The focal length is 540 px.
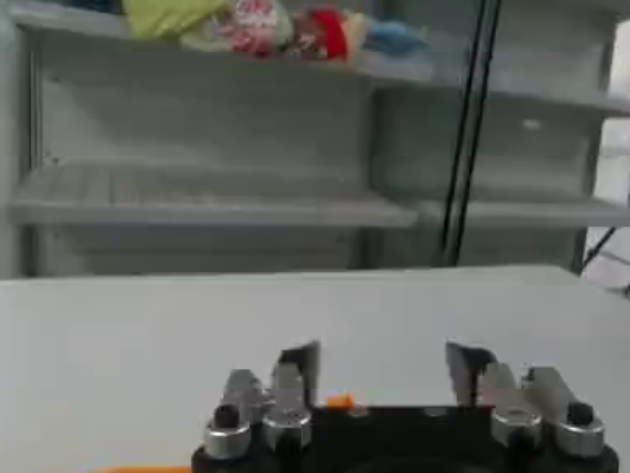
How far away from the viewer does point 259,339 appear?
481 mm

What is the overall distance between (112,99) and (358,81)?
0.675 metres

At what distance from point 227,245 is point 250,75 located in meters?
0.476

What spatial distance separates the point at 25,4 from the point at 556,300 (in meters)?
1.010

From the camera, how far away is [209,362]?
1.435ft

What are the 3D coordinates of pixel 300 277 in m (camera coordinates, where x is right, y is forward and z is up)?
(-0.016, 0.638, -0.049)

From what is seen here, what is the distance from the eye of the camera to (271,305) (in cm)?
55.8

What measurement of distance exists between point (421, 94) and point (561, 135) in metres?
0.792

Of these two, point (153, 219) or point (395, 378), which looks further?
point (153, 219)

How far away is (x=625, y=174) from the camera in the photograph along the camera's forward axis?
2.012 meters

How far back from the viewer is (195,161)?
4.885 feet

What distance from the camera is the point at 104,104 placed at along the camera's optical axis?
137.2 centimetres

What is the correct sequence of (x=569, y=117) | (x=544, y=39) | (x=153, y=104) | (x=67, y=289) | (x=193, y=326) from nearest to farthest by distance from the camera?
(x=193, y=326) → (x=67, y=289) → (x=153, y=104) → (x=544, y=39) → (x=569, y=117)

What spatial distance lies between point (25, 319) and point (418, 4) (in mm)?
1228

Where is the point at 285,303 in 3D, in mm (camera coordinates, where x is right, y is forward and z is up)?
(-29, 561, -70)

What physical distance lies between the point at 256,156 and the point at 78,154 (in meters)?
0.456

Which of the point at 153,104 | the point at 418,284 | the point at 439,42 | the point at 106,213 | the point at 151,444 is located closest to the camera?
the point at 151,444

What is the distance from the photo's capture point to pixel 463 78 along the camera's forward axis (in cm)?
119.8

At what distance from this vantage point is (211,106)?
145.4 cm

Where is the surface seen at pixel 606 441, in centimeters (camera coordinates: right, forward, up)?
(21.4, 37.8, -15.1)

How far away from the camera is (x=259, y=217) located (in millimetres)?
1198

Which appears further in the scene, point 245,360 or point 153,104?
point 153,104

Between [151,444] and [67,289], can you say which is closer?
[151,444]
